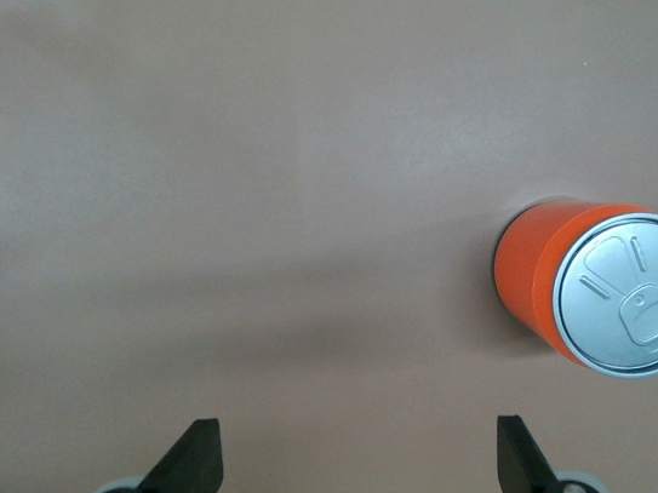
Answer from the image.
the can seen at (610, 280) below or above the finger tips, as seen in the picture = above
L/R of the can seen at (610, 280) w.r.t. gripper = right
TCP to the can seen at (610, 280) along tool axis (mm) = 290
